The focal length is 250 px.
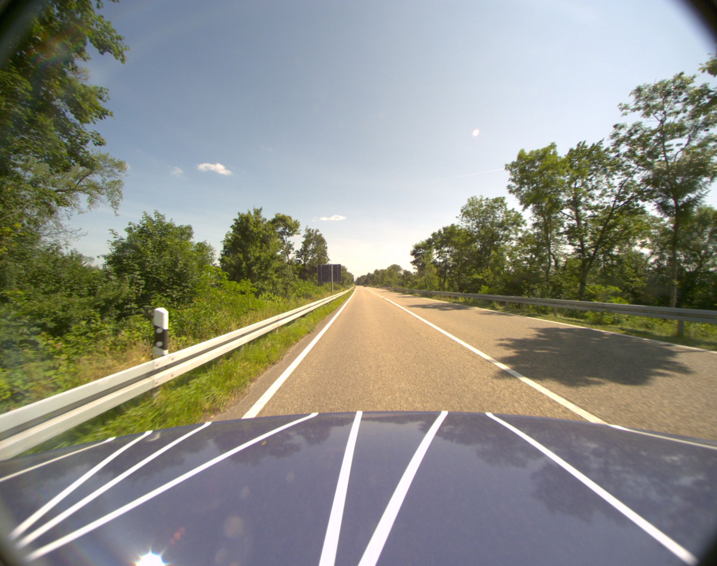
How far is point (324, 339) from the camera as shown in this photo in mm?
7789

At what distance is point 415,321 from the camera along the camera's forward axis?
11.0 metres

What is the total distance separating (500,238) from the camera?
28521 millimetres

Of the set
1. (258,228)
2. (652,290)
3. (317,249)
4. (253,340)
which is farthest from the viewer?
(317,249)

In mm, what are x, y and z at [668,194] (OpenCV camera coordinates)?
(16884, -5007, 13762)

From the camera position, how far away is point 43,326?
6.51 m

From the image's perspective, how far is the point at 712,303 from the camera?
22.0 meters

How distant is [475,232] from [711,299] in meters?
20.0

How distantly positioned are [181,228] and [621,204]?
33324 millimetres

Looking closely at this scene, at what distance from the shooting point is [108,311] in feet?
29.0

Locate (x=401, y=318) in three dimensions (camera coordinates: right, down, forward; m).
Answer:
(1.96, 1.56, 11.98)

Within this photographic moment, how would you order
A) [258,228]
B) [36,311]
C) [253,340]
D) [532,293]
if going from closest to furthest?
1. [253,340]
2. [36,311]
3. [532,293]
4. [258,228]

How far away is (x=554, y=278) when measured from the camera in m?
21.8

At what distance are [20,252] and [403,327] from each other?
531 inches

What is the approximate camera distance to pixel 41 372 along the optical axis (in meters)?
4.78

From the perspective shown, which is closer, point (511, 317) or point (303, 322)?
point (303, 322)

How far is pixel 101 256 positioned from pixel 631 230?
37.9m

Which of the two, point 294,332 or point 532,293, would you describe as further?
point 532,293

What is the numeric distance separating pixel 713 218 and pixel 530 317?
1086 inches

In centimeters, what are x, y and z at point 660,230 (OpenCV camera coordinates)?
(2900, -531, 2432)

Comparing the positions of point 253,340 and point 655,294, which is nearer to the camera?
point 253,340

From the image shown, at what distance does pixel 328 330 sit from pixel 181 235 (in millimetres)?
18899

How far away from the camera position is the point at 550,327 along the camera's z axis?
8861 millimetres
